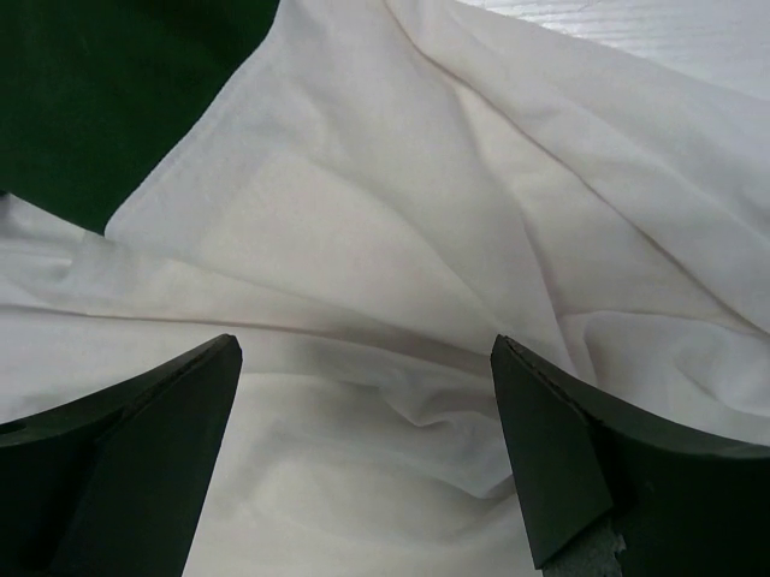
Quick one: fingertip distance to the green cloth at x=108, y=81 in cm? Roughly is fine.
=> 15 centimeters
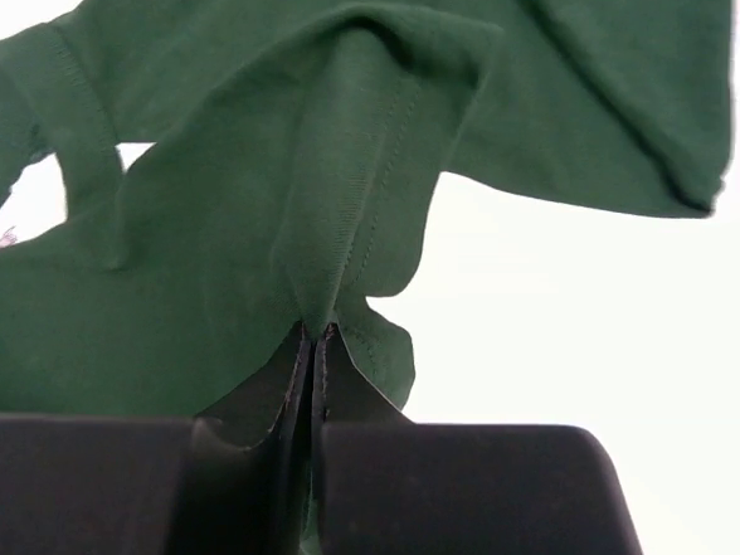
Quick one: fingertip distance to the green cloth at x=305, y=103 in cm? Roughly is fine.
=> 10 centimeters
